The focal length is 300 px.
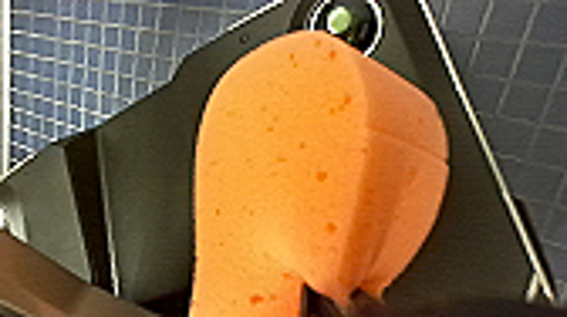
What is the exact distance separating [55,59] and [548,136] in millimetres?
1015

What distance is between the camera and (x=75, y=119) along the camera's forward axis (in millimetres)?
743

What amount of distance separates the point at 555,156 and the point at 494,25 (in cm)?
20.0

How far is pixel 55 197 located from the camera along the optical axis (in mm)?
382

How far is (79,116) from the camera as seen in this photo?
0.737 metres

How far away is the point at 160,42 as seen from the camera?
0.610m

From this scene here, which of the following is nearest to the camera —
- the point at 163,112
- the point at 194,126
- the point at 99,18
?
the point at 194,126

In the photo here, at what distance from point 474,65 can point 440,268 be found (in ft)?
1.118

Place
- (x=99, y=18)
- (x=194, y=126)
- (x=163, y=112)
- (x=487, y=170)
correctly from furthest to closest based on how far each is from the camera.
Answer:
(x=99, y=18)
(x=163, y=112)
(x=194, y=126)
(x=487, y=170)

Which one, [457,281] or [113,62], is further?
[113,62]

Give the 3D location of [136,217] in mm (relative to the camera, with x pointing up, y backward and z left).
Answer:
(-70, -366, 173)

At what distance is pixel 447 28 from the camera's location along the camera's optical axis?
0.423 m

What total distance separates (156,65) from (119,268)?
42.5 cm

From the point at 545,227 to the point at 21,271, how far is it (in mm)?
592

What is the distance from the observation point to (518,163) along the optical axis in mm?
418

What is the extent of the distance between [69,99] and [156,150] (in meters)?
0.558

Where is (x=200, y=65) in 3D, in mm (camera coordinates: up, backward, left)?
(93, -287, 73)

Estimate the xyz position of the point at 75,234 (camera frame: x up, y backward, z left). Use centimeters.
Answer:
(-9.2, -36.6, 24.9)

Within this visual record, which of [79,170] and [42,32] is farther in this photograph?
[42,32]

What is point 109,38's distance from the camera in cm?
66.3

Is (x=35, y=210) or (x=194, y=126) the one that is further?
(x=35, y=210)

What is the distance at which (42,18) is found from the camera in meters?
0.739

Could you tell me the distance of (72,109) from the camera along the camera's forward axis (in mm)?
743
